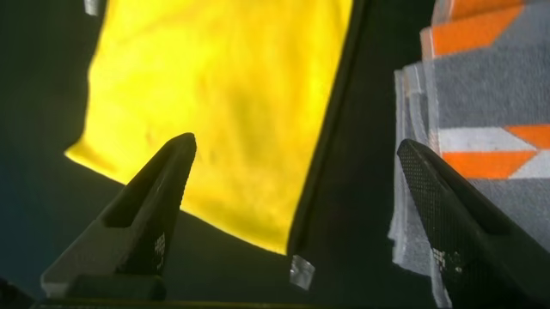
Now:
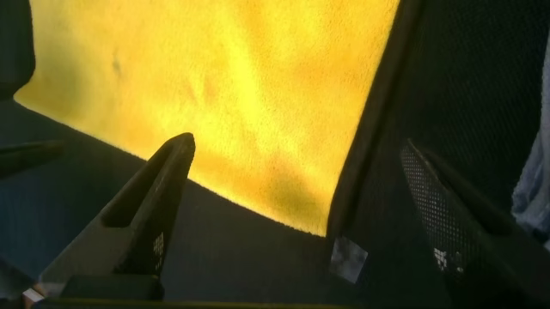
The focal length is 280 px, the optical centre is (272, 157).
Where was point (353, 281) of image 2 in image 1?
[306, 289]
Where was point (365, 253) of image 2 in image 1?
[313, 268]
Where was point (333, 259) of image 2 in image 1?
[292, 272]
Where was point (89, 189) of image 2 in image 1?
hidden
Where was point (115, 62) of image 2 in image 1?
[148, 134]
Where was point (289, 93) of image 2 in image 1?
[263, 161]
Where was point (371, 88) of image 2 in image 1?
[311, 160]
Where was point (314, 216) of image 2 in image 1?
[278, 241]
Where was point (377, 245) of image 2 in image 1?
[320, 260]
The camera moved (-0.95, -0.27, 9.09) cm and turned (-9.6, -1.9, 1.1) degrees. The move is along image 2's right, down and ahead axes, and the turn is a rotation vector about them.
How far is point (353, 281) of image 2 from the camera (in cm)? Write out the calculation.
In image 1: (306, 289)
Lens distortion: small
Corrected for the turn = (306, 289) rotated by (9.6, 1.9, -1.1) degrees = (315, 235)
Shift in y = 235 - 281 = -46 px
Pixels from centre = 235 - 157 = 78 px
Depth = (focal length × move down - pixels from centre × move ahead) / shift = (280 × (-0.27) - 78 × 9.09) / (-46) = (-75.6 - 709.02) / (-46) = -784.62 / (-46) = 17.1 cm
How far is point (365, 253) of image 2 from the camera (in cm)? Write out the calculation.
In image 1: (313, 268)
Lens distortion: small
Corrected for the turn = (313, 268) rotated by (9.6, 1.9, -1.1) degrees = (322, 216)
Shift in x = 322 - 365 = -43 px
Pixels from centre = 322 - 272 = 50 px
Depth = (focal length × move right - pixels from centre × move ahead) / shift = (280 × (-0.95) - 50 × 9.09) / (-43) = (-266 - 454.5) / (-43) = -720.5 / (-43) = 16.8 cm
